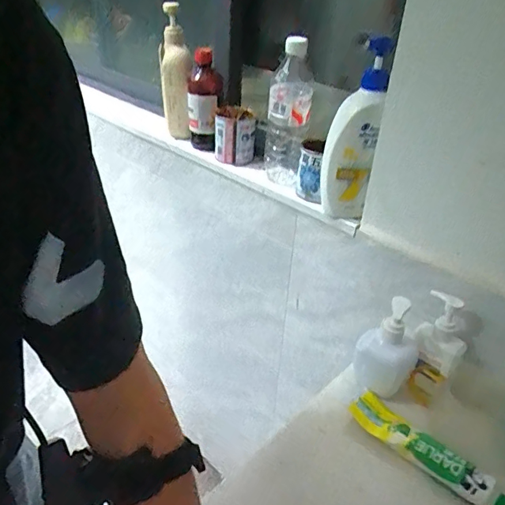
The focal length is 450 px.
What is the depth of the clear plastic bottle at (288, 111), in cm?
74.2
